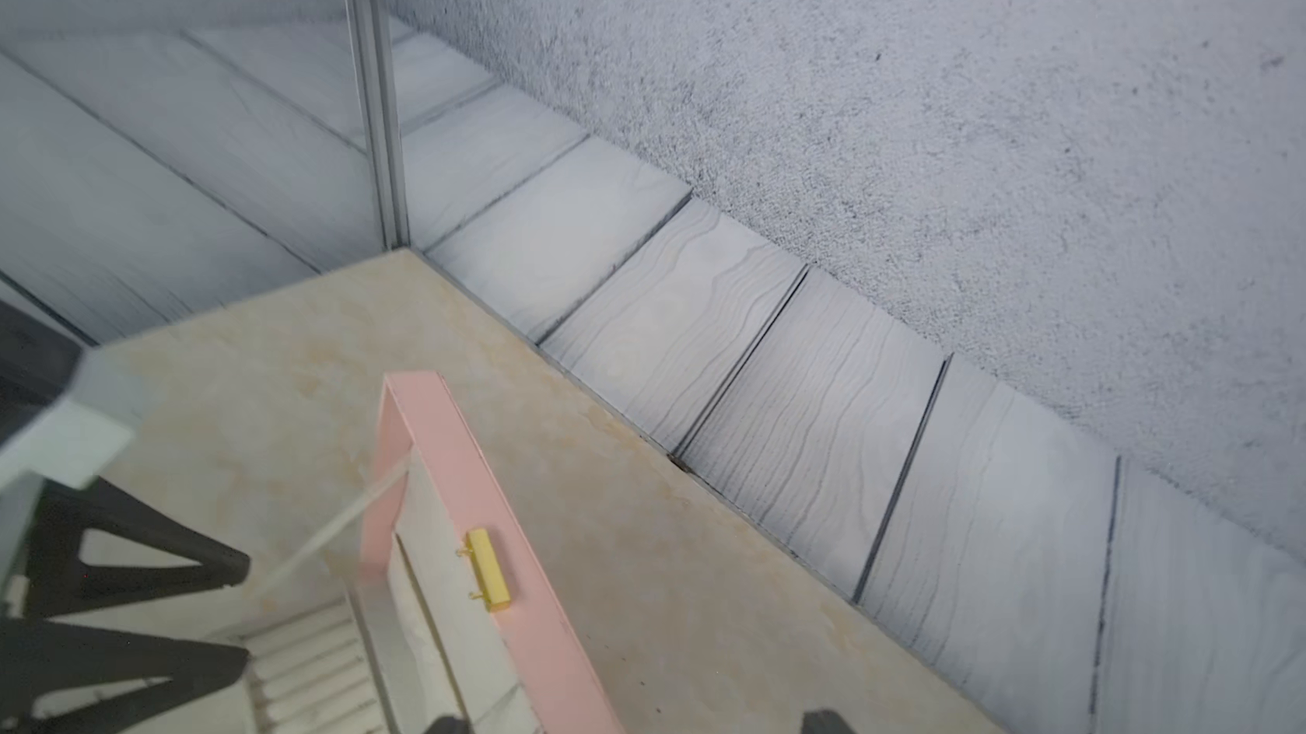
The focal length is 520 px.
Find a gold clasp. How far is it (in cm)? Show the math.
Location: (488, 571)
Endpoints: (469, 532), (495, 611)
Size in pixels = √((495 - 469)² + (611 - 532)²) = 83 px
Real size ≈ 3.2 cm
Depth = focal length × real size / size in pixels = 520 × 3.2 / 83 = 20.0 cm
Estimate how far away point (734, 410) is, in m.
0.541
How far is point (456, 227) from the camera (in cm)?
64.6
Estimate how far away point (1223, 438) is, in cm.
45.1
